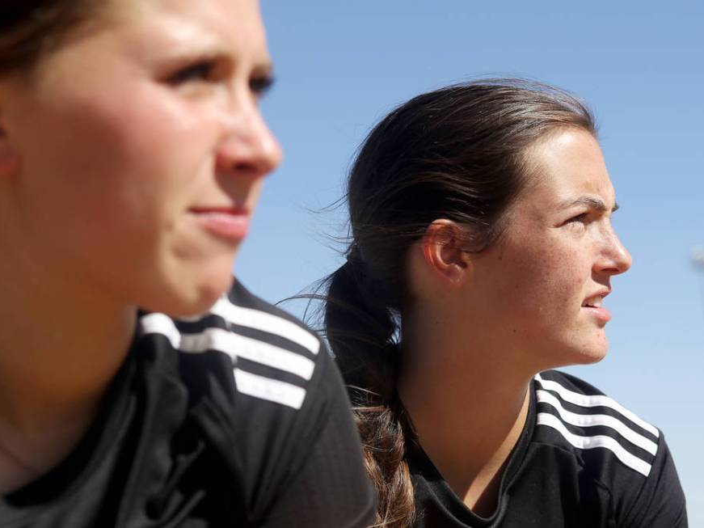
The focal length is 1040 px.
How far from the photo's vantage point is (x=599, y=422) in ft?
13.1

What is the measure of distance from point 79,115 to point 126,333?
0.51m

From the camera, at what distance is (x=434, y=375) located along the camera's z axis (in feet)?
13.1

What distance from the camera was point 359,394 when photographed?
3877 millimetres

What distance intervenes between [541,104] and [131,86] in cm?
268

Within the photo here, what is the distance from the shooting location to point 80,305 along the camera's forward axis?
6.74 feet

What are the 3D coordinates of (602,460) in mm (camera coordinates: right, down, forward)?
(930, 729, 3834)

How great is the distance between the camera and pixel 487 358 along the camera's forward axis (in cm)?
392

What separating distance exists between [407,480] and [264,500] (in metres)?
1.47

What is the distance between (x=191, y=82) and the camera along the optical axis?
1.93m

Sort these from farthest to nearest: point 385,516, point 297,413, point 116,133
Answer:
point 385,516
point 297,413
point 116,133

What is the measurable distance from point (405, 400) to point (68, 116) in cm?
235

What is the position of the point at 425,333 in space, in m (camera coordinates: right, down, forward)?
(0.29, 0.27, 4.09)

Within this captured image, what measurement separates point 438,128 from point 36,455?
8.21 feet

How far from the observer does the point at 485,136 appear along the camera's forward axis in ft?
13.6

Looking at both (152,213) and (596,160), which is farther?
(596,160)

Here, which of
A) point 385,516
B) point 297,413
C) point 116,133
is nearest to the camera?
point 116,133

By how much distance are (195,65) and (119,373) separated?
0.69 meters

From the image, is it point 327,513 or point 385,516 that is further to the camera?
point 385,516

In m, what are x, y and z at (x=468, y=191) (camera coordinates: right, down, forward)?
(0.46, -0.29, 4.11)

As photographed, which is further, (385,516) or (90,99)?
(385,516)

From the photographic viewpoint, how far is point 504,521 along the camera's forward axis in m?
3.78

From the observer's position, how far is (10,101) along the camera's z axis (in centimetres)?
193
